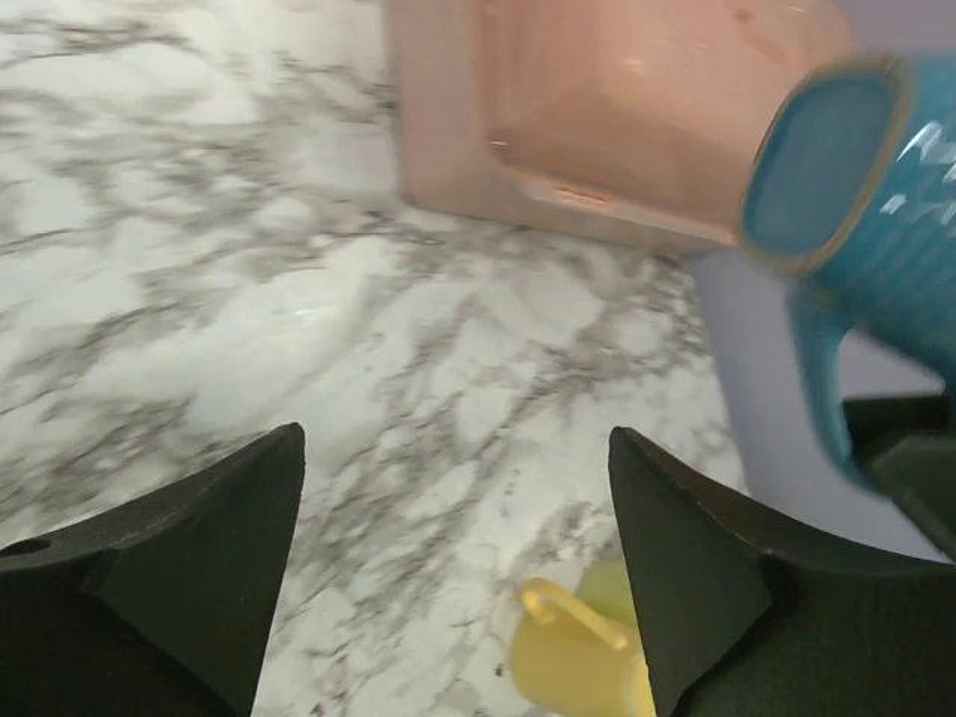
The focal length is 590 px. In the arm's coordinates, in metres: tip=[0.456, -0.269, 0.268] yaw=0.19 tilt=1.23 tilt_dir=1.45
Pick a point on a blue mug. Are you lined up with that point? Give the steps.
Blue mug: at (847, 209)
Going straight down, the gripper lands at: (180, 476)
Gap right in the image: about 0.052 m
Gap up in the image: about 0.050 m
Image right, in the arm's axes = (cos(yaw), sin(yaw)) = (cos(0.19), sin(0.19)) = (0.982, 0.189)
Image up, in the arm's axes = (-sin(yaw), cos(yaw)) = (-0.189, 0.982)
Move = gap right * image right + gap up * image up = 0.052 * (0.982, 0.189) + 0.050 * (-0.189, 0.982) = (0.042, 0.059) m
Target = tip + move = (0.456, -0.269) + (0.042, 0.059) = (0.498, -0.210) m
Length of the move = sqrt(0.042^2 + 0.059^2) = 0.072 m
Lined up (within 0.02 m)? 0.072 >= 0.02, so no
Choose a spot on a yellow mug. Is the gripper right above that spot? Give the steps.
Yellow mug: at (578, 665)
Going straight down, the gripper lands at: (180, 476)
Gap right in the image: about 0.268 m
Gap up in the image: about -0.129 m
Image right, in the arm's axes = (cos(yaw), sin(yaw)) = (cos(0.19), sin(0.19)) = (0.982, 0.189)
Image up, in the arm's axes = (-sin(yaw), cos(yaw)) = (-0.189, 0.982)
Move = gap right * image right + gap up * image up = 0.268 * (0.982, 0.189) + (-0.129) * (-0.189, 0.982) = (0.288, -0.076) m
Target = tip + move = (0.456, -0.269) + (0.288, -0.076) = (0.744, -0.345) m
Length of the move = sqrt(0.288^2 + (-0.076)^2) = 0.298 m
Lined up (within 0.02 m)? 0.298 >= 0.02, so no
